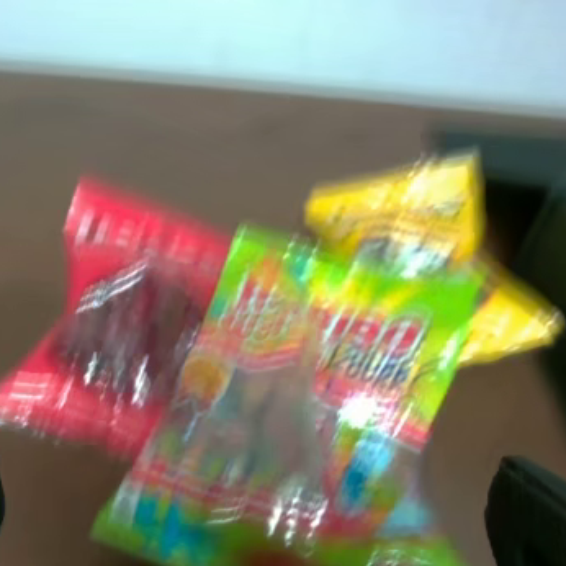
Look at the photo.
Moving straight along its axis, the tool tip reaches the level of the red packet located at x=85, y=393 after 0.124 metres.
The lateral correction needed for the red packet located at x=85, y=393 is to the left.
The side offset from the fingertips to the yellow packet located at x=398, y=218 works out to 0.104 metres to the right.
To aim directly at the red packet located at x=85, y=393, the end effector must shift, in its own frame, down.
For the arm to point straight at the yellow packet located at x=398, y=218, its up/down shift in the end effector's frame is 0.036 metres down.
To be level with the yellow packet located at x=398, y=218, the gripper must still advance 0.265 metres.
